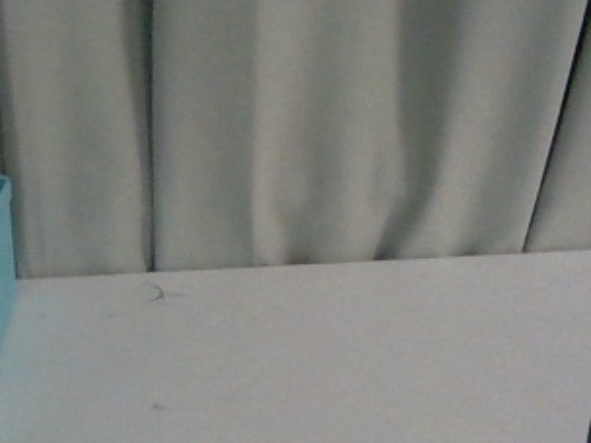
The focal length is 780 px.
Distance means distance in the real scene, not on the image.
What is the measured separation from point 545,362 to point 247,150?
0.861 ft

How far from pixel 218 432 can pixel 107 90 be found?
0.858 feet

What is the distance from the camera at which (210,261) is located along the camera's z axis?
0.654 m

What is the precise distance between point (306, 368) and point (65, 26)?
0.294m

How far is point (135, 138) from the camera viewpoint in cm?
59.0

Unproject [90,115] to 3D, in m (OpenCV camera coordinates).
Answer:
(-0.154, -0.080, 0.573)

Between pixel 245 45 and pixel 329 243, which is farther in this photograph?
pixel 329 243

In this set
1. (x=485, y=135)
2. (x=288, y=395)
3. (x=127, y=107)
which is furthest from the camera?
(x=485, y=135)

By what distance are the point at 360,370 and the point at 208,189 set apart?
183mm

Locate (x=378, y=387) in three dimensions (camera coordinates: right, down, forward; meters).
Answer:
(0.055, 0.114, 0.536)

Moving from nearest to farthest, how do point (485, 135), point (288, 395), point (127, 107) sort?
point (288, 395) → point (127, 107) → point (485, 135)

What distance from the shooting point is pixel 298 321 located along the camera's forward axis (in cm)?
60.2

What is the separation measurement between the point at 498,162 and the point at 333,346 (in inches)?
8.15

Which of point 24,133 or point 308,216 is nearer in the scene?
point 24,133

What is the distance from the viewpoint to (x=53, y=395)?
1.653 feet

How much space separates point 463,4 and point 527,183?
0.164 meters

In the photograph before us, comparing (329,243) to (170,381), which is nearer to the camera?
(170,381)

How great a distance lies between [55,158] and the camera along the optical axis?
580 millimetres

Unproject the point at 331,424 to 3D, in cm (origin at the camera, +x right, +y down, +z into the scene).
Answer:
(2.3, 13.1, 50.0)

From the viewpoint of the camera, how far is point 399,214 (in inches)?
26.58

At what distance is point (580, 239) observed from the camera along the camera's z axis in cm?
70.9

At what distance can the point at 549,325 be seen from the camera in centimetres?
61.6

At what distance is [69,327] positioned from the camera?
574mm
